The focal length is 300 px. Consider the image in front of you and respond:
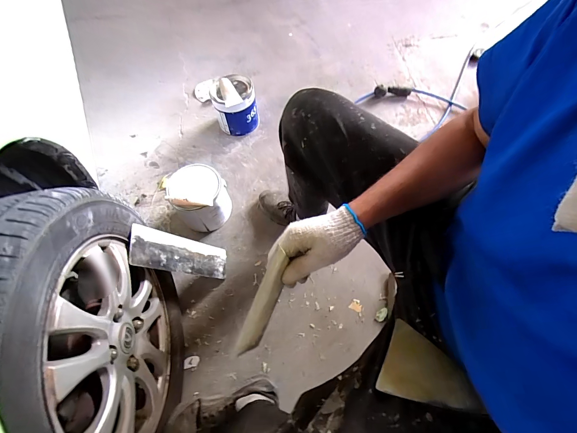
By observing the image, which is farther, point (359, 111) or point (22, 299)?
point (359, 111)

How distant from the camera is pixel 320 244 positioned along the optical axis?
0.37 meters

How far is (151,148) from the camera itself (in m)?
1.13

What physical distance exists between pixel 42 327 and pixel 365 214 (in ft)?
1.39

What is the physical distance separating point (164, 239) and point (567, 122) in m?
0.69

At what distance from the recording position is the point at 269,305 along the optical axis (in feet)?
1.26

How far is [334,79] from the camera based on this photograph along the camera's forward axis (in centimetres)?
120.3

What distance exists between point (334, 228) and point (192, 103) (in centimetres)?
109.8

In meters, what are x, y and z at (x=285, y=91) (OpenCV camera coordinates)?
(-0.014, -0.521, 1.238)

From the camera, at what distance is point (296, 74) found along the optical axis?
4.101ft

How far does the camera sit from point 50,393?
36.3cm

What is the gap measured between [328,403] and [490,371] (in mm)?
176

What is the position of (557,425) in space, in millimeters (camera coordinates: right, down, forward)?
(167, 129, 184)

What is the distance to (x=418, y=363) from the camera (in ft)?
1.19

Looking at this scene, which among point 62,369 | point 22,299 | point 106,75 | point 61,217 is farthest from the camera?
point 106,75

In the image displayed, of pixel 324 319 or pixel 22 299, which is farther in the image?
pixel 324 319

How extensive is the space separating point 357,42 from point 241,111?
2.583 ft

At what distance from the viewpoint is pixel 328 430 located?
29.5 cm

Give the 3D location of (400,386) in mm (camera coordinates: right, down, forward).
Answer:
(129, 195, 341)

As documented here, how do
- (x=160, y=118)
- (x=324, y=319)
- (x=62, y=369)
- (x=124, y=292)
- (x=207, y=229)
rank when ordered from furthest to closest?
1. (x=160, y=118)
2. (x=207, y=229)
3. (x=324, y=319)
4. (x=124, y=292)
5. (x=62, y=369)

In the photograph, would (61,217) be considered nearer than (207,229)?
Yes

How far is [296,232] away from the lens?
374 millimetres

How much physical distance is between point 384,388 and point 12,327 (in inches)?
16.23
